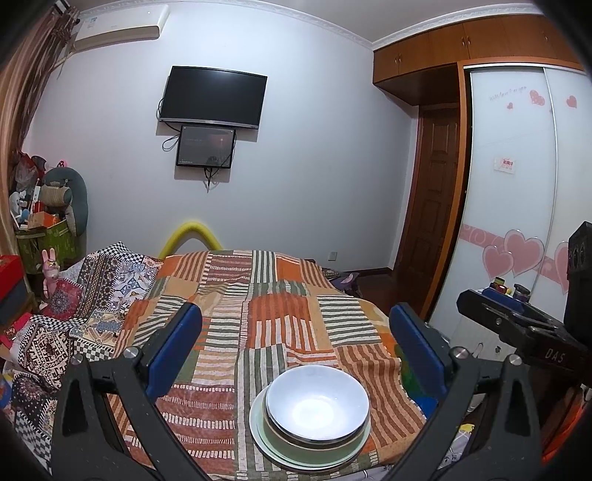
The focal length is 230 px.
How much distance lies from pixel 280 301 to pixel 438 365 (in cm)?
57.4

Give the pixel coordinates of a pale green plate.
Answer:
(266, 432)

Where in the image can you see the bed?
(259, 296)

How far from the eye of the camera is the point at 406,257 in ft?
7.39

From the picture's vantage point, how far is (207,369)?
368 millimetres

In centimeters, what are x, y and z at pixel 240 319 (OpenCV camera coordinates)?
(-14.1, 20.1, 53.6)

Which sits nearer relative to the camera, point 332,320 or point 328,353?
point 328,353

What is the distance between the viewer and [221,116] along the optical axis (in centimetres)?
132.6

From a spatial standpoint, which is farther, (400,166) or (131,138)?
(400,166)

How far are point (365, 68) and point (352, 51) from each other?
0.21 meters

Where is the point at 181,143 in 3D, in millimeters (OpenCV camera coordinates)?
(-765, -633, 1271)

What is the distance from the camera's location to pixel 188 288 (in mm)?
739

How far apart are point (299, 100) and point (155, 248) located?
1586mm

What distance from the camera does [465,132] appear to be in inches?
40.33

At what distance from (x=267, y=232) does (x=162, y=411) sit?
1585mm

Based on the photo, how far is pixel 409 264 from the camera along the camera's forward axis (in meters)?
2.20

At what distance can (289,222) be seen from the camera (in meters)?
1.85

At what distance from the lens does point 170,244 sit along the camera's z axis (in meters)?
1.47

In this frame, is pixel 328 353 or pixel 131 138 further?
pixel 131 138

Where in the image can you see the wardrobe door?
(510,166)
